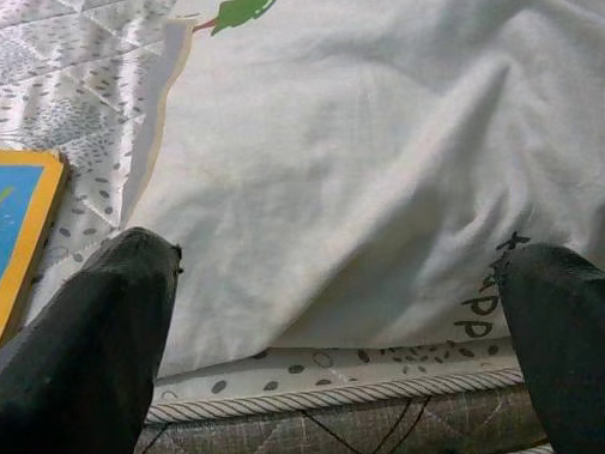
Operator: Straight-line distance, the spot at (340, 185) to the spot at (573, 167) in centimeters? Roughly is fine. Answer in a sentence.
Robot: The real-world distance between the spot at (340, 185) and the spot at (573, 167) is approximately 10 cm.
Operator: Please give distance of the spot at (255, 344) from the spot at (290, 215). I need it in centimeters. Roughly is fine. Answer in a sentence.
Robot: The spot at (290, 215) lies at a distance from the spot at (255, 344) of about 7 cm.
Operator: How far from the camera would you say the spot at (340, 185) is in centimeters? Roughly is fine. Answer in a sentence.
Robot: Measured from the camera, the spot at (340, 185) is 23 cm away.
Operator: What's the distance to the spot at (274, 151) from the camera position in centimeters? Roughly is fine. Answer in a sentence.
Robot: The spot at (274, 151) is at a depth of 24 cm.
